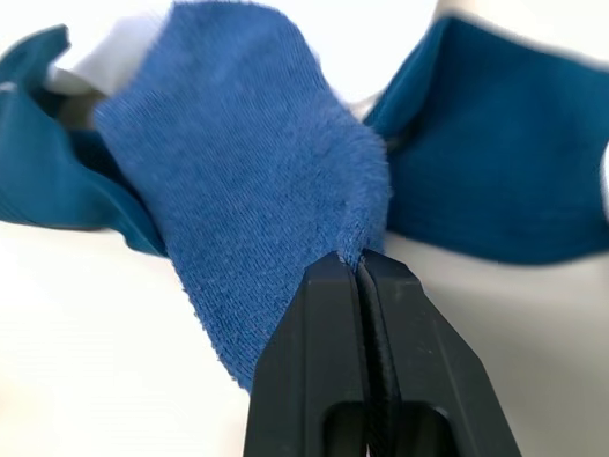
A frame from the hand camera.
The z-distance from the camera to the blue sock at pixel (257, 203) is 13.7 centimetres.
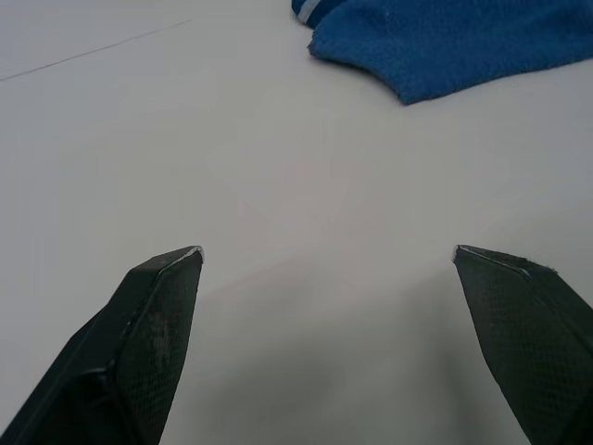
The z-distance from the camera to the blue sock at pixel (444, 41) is 20.7 centimetres.
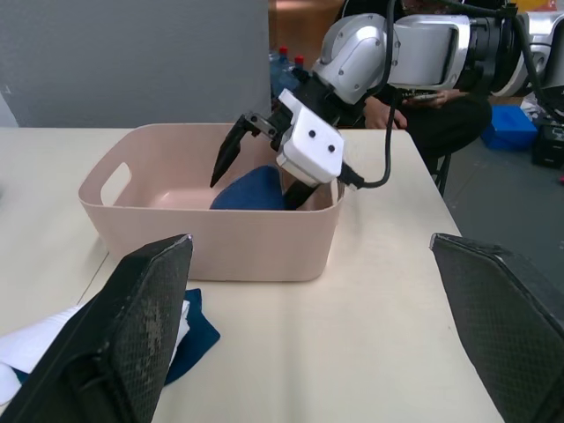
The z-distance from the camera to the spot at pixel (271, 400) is 25.1 centimetres.
